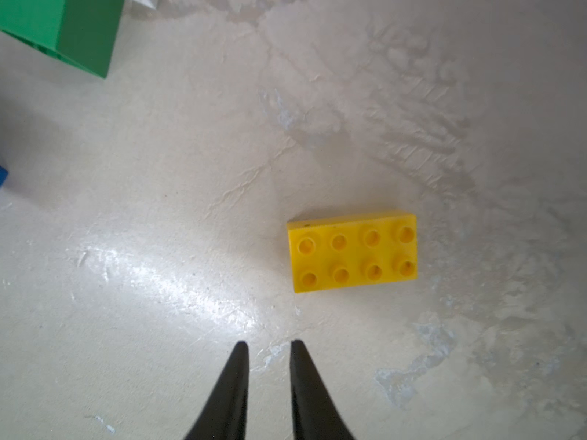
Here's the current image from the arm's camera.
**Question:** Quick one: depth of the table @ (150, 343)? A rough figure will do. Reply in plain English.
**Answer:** The scene depth at the table @ (150, 343) is 15cm.

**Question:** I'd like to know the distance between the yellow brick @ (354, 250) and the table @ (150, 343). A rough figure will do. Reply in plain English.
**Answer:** The distance of the yellow brick @ (354, 250) from the table @ (150, 343) is about 13cm.

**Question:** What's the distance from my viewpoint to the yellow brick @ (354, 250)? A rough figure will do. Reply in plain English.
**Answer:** The yellow brick @ (354, 250) appears at a camera distance of 13cm.

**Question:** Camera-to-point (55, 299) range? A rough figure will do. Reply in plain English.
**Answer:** The camera is separated from point (55, 299) by 14cm.

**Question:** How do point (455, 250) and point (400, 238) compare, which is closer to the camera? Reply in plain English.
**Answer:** Of point (455, 250) and point (400, 238), the shallower in depth is point (400, 238).

